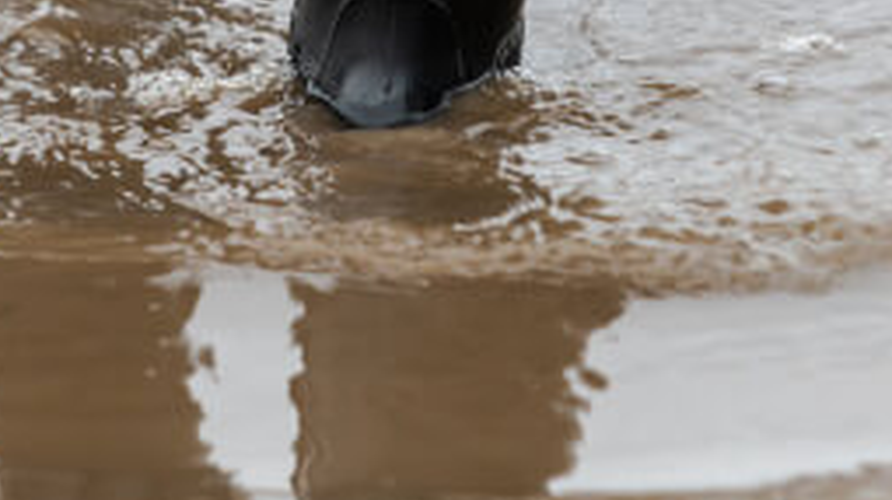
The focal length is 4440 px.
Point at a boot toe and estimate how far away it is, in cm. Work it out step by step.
Pixel: (390, 57)
Opposite edges: (306, 82), (459, 36)
Size in pixels = √((459 - 306)² + (82 - 36)²) = 160 px
Real size ≈ 7.7 cm
Depth = focal length × real size / size in pixels = 4440 × 7.7 / 160 = 213.7 cm
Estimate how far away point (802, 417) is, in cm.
187.8
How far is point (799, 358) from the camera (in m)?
1.919
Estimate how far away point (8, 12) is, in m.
2.252
